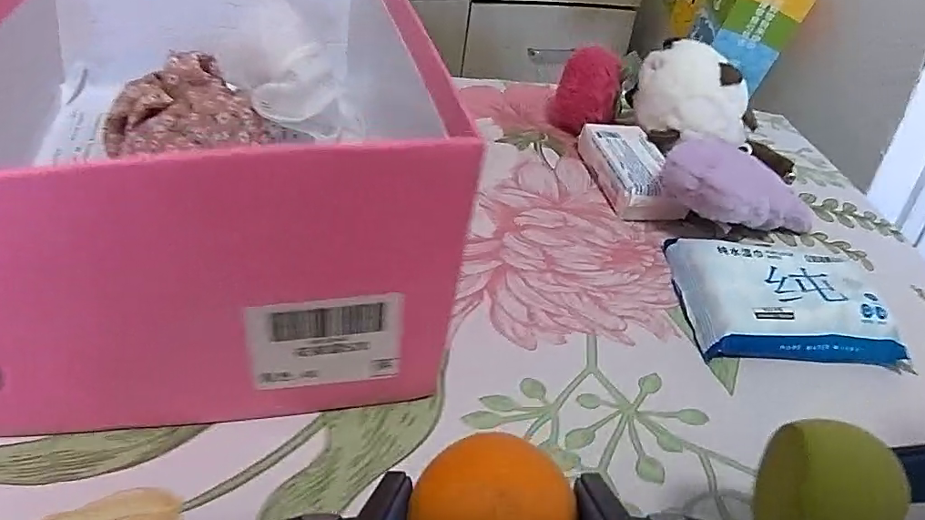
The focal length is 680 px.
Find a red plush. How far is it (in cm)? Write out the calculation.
Pixel: (584, 83)
Edge pixels: (559, 79), (616, 105)
Size in pixels = sqrt((616 - 559)^2 + (105 - 79)^2) = 63 px
Actual size ≈ 4.0 cm
Depth = focal length * actual size / size in pixels = 680 * 4.0 / 63 = 43.2 cm
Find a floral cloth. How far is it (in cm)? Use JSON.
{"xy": [179, 110], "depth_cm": 31.5}
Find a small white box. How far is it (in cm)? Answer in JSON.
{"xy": [625, 160], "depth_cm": 37.1}
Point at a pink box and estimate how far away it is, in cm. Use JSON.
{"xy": [152, 279], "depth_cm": 17.7}
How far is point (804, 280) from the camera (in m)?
0.324
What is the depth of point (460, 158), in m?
0.180
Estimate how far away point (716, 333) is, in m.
0.295
